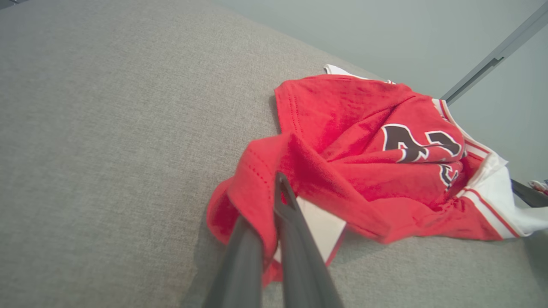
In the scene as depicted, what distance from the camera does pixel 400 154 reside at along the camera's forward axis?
6.62 inches

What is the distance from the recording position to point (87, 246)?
3.98 inches

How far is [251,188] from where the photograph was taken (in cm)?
7.6

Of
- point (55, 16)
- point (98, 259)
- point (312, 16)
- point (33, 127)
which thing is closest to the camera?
point (98, 259)

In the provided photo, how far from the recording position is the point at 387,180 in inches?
6.30

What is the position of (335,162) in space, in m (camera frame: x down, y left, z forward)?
(0.009, -0.048, 0.159)

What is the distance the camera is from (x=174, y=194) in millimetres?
127

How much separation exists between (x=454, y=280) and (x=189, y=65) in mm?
298

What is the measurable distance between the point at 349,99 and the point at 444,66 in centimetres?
68.1

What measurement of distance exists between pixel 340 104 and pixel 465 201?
5.95 inches

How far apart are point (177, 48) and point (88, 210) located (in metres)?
0.167

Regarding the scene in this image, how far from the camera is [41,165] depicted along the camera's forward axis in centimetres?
11.1

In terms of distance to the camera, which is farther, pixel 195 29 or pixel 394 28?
pixel 394 28

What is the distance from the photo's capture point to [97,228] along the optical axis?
106 mm

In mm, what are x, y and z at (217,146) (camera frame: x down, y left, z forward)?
(-3, 39, 154)

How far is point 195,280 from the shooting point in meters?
0.109

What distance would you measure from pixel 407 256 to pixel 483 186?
5.01 inches

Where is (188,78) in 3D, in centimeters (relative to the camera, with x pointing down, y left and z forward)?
(-6.4, 7.3, 18.6)

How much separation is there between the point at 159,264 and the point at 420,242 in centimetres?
19.4

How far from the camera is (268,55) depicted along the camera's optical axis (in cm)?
26.4

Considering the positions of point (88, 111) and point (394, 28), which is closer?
point (88, 111)

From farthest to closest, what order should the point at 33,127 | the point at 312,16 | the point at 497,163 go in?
the point at 312,16
the point at 497,163
the point at 33,127

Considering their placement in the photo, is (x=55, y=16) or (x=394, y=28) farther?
(x=394, y=28)
